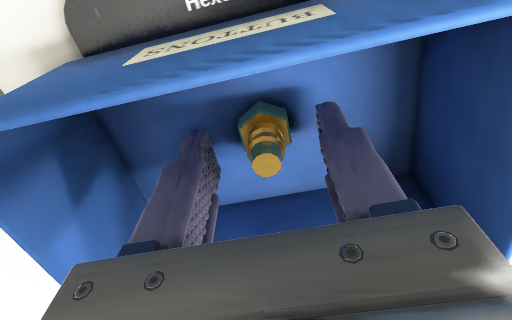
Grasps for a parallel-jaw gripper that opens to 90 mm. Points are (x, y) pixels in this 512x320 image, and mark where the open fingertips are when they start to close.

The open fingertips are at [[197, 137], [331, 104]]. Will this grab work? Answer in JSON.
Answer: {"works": true}

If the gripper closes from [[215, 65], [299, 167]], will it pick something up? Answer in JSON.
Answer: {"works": false, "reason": "blocked"}

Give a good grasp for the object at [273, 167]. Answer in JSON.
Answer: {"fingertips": [[219, 130], [311, 128]]}

